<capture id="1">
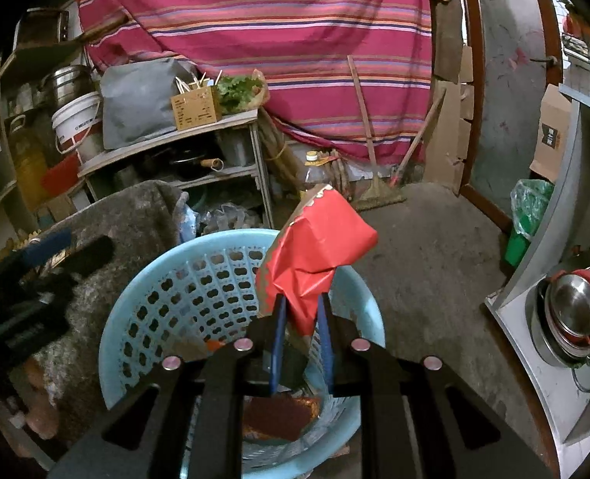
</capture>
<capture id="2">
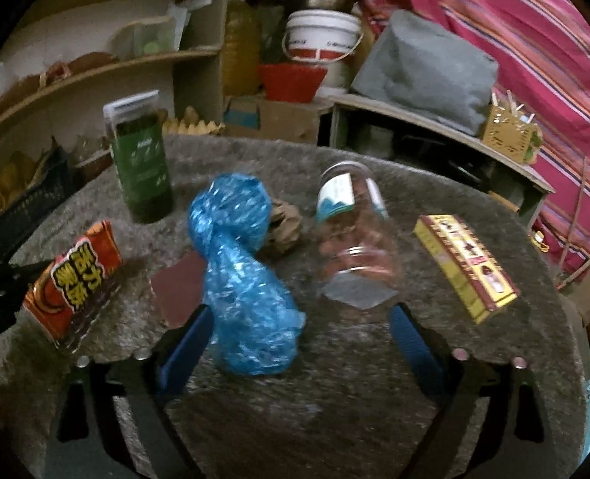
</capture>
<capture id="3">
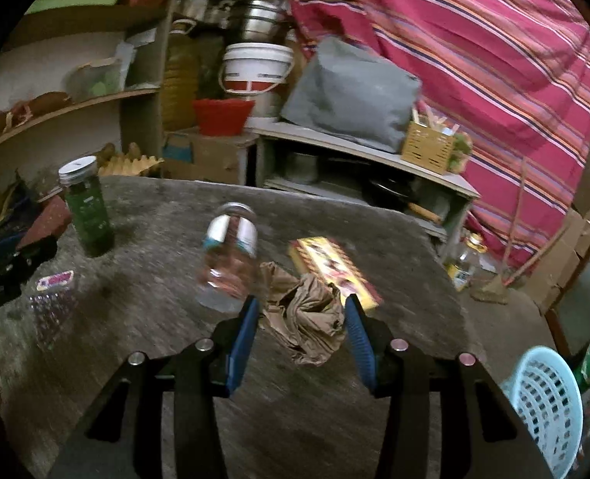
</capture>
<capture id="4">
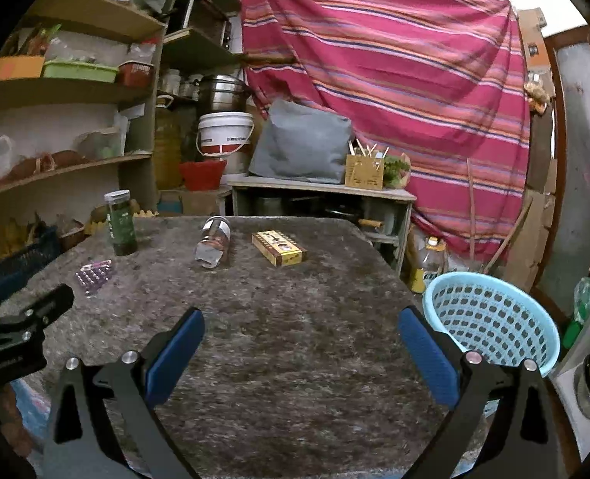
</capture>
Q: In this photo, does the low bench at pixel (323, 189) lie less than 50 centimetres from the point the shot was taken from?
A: nope
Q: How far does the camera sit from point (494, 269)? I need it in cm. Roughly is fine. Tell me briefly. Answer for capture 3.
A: Close to 103 centimetres.
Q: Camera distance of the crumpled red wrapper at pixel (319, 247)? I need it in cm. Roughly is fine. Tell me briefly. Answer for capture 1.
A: Roughly 12 centimetres from the viewpoint.
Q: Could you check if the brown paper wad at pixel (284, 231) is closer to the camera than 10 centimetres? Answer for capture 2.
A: nope
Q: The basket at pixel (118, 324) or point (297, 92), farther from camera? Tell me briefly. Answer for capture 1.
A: That's point (297, 92).
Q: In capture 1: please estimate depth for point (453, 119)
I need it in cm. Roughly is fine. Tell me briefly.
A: Around 105 centimetres.
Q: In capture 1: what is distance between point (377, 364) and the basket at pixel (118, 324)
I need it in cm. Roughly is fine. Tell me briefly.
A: That's roughly 23 centimetres.
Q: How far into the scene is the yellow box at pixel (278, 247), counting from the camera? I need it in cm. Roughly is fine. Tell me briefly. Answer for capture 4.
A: It's roughly 41 centimetres from the lens.
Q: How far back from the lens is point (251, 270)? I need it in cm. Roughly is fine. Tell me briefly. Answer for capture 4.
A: Roughly 37 centimetres.
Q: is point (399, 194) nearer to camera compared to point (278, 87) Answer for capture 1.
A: nope
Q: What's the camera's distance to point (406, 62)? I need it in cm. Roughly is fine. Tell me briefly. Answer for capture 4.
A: I'd say 91 centimetres.
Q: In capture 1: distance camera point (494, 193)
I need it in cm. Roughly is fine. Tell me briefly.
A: 95 centimetres from the camera.
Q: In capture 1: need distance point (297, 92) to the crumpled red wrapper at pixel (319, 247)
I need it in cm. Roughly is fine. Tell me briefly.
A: Somewhere around 113 centimetres.
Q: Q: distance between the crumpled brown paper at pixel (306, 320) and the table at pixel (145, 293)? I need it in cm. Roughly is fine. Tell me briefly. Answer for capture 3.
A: About 21 centimetres apart.
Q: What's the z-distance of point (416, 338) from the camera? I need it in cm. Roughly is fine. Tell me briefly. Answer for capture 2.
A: Roughly 8 centimetres.
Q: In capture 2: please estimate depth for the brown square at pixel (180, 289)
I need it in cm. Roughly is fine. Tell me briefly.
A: Its depth is about 15 centimetres.
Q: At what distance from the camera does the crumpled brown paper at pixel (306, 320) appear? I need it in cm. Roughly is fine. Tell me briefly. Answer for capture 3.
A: The depth is 10 centimetres.
